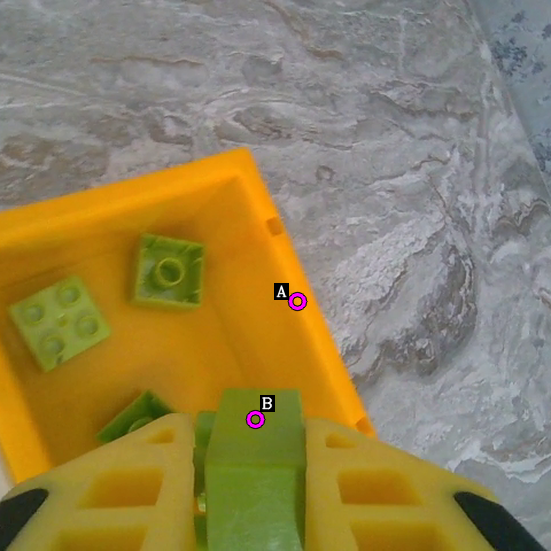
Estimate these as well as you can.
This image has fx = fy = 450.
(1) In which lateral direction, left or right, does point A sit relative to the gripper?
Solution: right
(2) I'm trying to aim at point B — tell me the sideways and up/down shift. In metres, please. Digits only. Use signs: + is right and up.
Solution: (+0.001, +0.009)
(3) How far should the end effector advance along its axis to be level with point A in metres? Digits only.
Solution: 0.089
